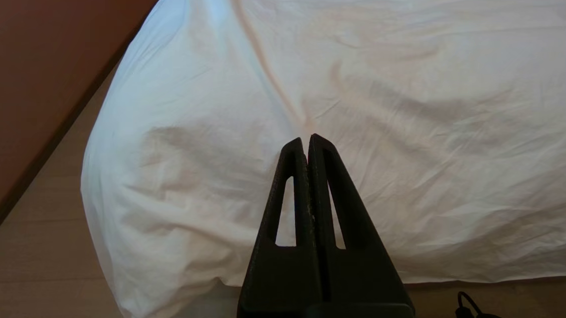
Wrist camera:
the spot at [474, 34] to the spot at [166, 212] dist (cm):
42
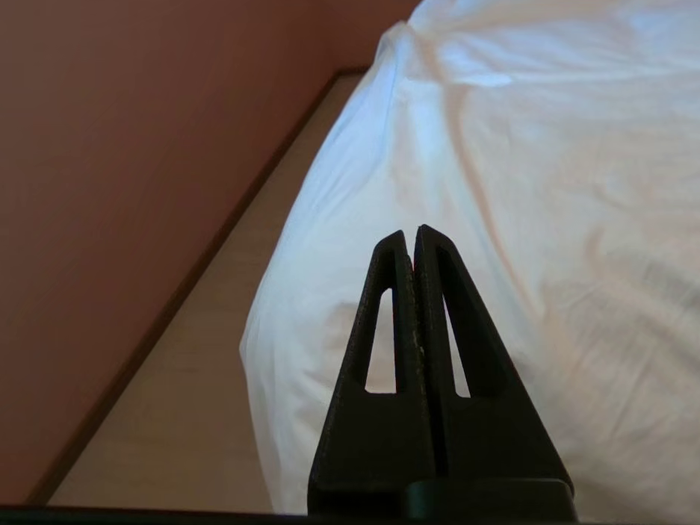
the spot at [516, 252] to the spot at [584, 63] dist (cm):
41
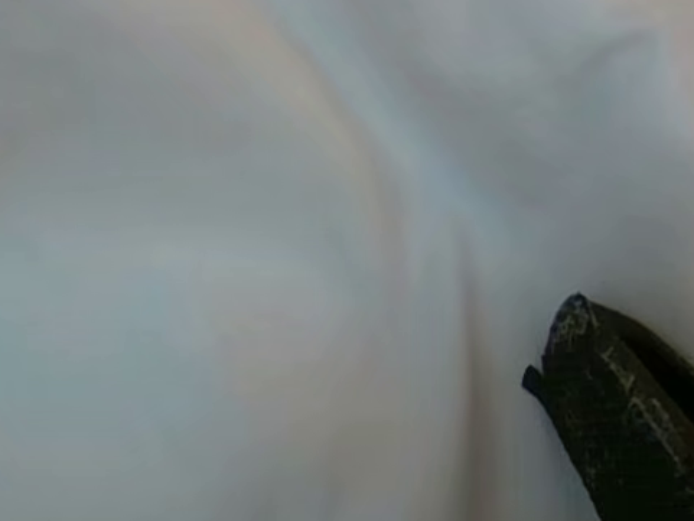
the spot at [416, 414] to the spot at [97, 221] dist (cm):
5
